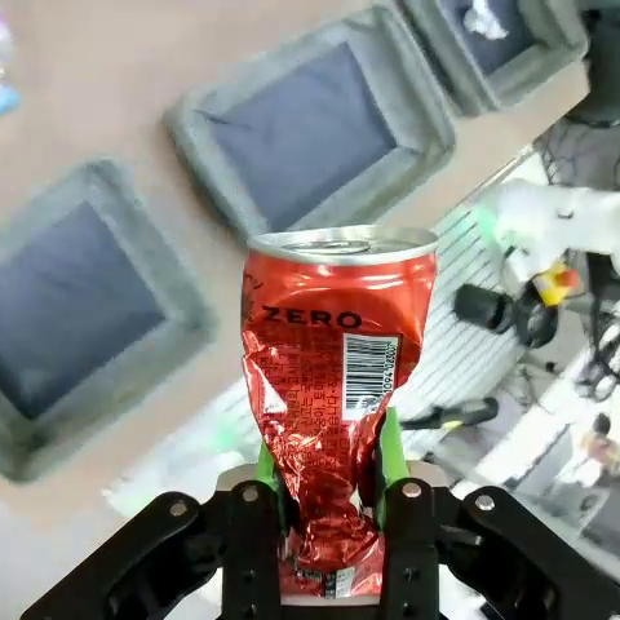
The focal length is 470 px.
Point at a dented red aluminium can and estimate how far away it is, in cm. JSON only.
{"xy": [335, 297], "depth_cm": 10.7}
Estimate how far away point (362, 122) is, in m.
0.543
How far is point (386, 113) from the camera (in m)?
0.552
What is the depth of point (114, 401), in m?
0.472
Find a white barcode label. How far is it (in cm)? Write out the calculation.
Location: (370, 355)
Opposite edges: (344, 376), (394, 378)
Apparent span = √((394 − 344)² + (378 − 376)²) = 50 px
Physical span ≈ 1.3 cm
Depth = focal length × physical span / apparent span = 470 × 1.3 / 50 = 12.2 cm
